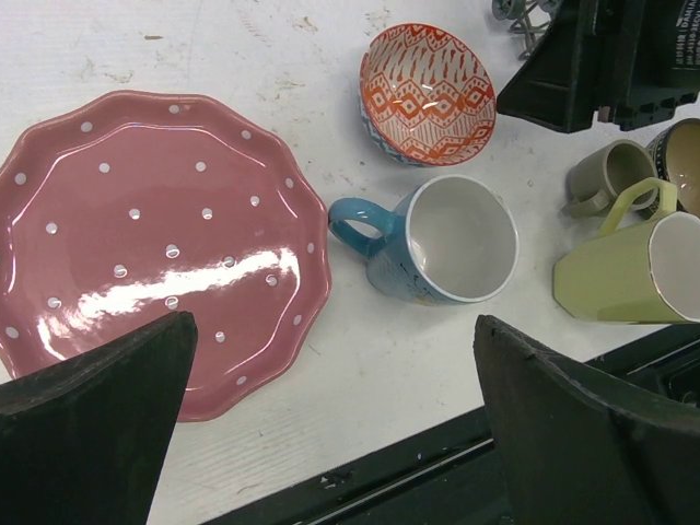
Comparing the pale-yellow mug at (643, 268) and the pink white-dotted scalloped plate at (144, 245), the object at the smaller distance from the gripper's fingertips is the pink white-dotted scalloped plate.
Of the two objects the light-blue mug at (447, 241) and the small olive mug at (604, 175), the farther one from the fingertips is the small olive mug.
